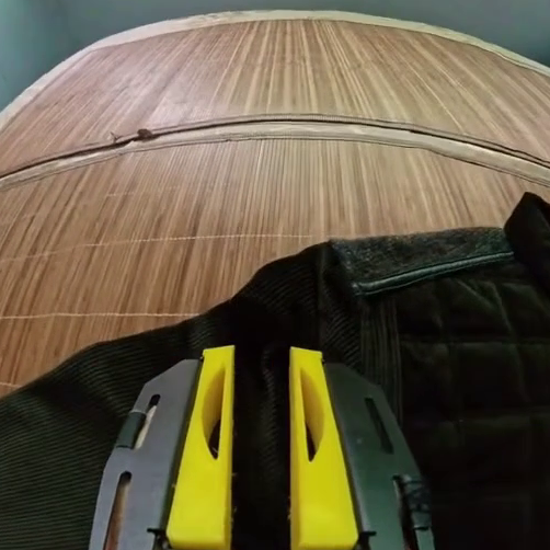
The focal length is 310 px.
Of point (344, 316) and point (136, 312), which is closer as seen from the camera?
point (344, 316)

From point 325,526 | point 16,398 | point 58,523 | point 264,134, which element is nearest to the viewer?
point 325,526

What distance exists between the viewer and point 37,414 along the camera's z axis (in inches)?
6.01

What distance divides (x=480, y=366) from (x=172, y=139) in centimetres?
35.0

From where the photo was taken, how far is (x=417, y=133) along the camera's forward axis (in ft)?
1.040

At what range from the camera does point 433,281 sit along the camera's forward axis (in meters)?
0.186

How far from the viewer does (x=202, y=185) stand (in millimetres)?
270

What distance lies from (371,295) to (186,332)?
11.3 cm

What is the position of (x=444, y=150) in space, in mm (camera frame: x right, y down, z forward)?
(176, -141, 299)

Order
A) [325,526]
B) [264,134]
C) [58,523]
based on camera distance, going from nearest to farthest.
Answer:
[325,526], [58,523], [264,134]

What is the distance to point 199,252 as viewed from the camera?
8.92 inches

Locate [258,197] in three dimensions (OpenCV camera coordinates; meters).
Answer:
(-0.013, -0.064, 0.256)

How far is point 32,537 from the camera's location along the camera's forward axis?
10.3 centimetres

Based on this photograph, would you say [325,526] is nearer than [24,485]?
Yes

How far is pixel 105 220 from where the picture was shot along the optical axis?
0.848 feet

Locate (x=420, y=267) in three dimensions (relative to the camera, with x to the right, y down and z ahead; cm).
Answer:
(9.3, -0.8, 19.0)

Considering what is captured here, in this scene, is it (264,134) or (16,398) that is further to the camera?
(264,134)

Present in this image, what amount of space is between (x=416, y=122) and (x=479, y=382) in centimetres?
30.7

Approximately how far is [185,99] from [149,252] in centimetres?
27.8

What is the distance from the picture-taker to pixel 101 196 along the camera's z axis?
0.917ft

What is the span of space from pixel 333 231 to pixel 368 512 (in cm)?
19.8

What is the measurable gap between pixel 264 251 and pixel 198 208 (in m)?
0.074

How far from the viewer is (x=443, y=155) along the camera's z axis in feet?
0.963
